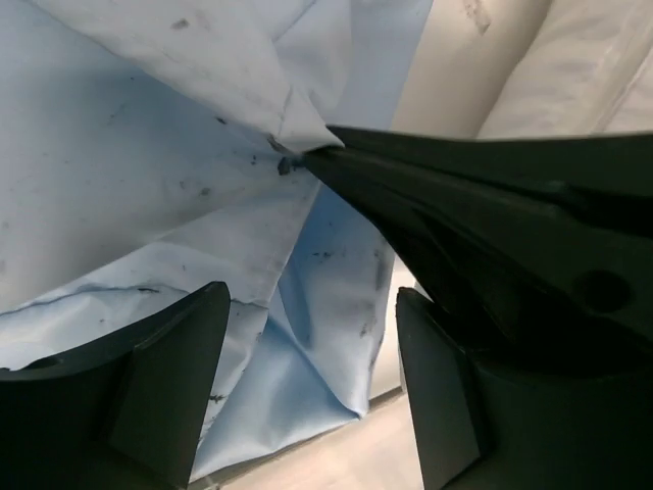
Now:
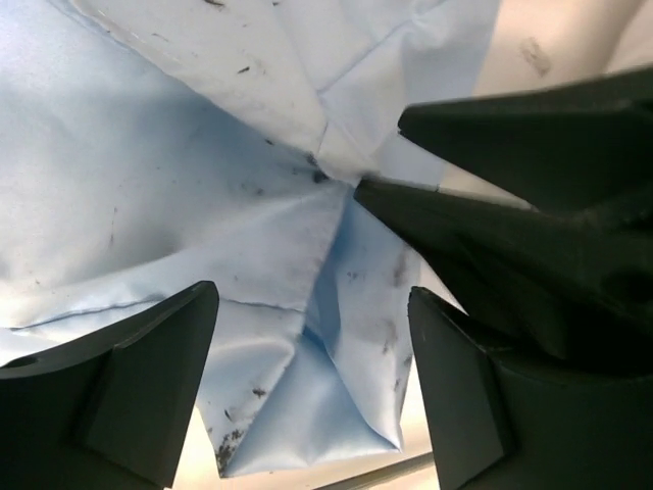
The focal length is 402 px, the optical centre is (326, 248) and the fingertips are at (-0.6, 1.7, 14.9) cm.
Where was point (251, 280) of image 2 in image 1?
[203, 272]
